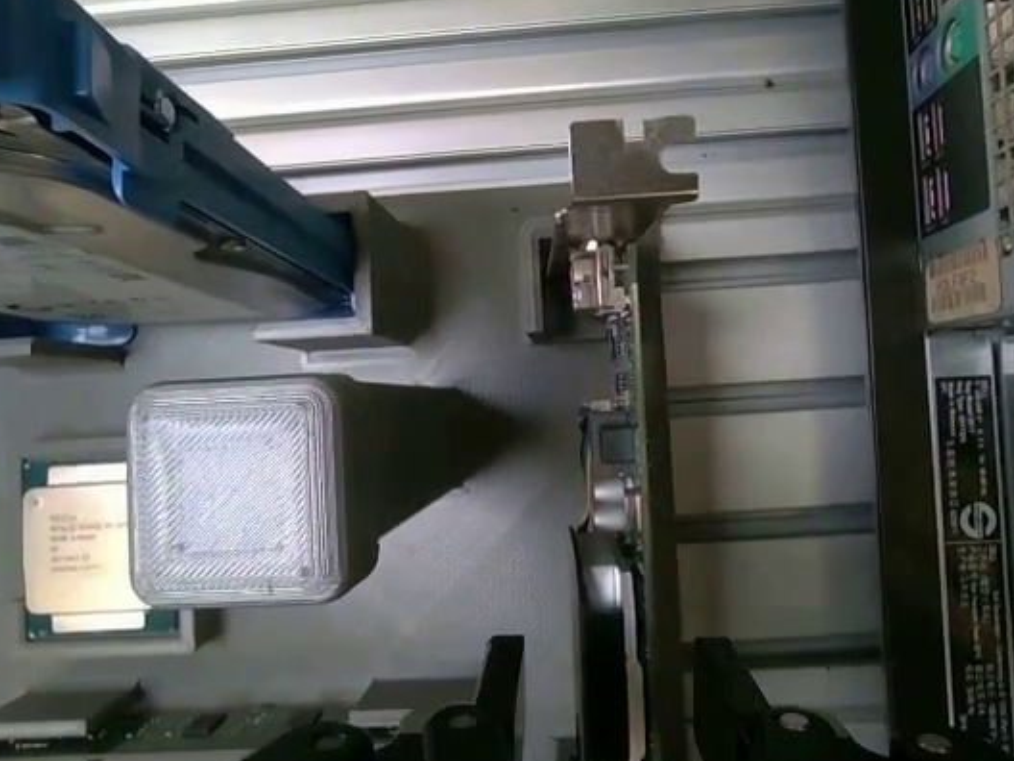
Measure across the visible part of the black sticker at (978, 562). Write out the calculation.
Actual size ~ 1.6 cm
Opposite edges: (942, 564), (1004, 561)
Size in the image = sqrt((1004 - 942)**2 + (564 - 561)**2) = 62 px
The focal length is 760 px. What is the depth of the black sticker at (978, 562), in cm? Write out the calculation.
Depth = focal length * actual size / size in the image = 760 * 1.6 / 62 = 19.6 cm
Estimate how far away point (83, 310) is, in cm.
20.2
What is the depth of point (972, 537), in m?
0.21
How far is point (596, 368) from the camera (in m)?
0.23
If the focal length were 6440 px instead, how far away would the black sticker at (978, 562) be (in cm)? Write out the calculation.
Depth = focal length * actual size / size in the image = 6440 * 1.6 / 62 = 166.2 cm
